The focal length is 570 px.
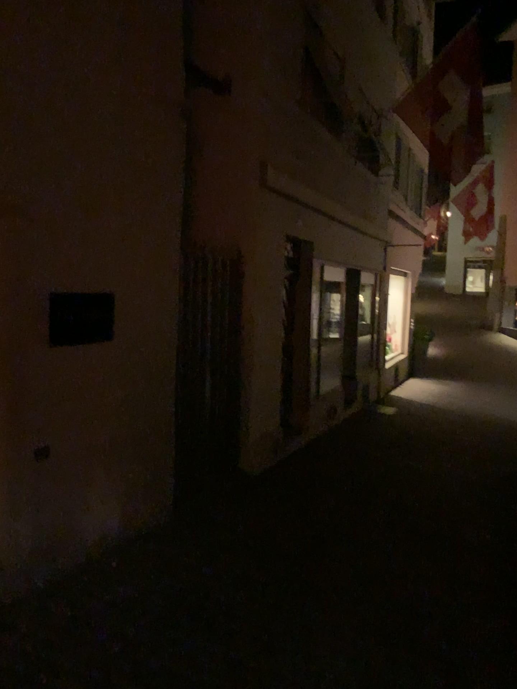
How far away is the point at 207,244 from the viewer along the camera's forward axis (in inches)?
186

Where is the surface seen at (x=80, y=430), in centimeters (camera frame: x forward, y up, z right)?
(348, -57, -107)

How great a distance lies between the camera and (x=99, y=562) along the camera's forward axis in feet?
11.4

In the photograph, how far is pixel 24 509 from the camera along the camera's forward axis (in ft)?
10.3

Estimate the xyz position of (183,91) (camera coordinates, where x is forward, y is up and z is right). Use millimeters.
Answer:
(4020, 1727, -523)

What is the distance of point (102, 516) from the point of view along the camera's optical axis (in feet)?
12.2

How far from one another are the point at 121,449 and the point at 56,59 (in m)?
2.37

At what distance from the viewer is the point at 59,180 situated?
3123 millimetres

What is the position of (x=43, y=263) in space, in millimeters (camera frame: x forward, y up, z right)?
(3088, 396, -1158)

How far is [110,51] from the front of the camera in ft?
11.1

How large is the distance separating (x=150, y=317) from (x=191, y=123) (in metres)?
1.46

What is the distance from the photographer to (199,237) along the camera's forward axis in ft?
15.1

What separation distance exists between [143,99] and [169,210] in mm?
735

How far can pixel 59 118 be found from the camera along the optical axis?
10.1ft

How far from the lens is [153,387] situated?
13.4ft
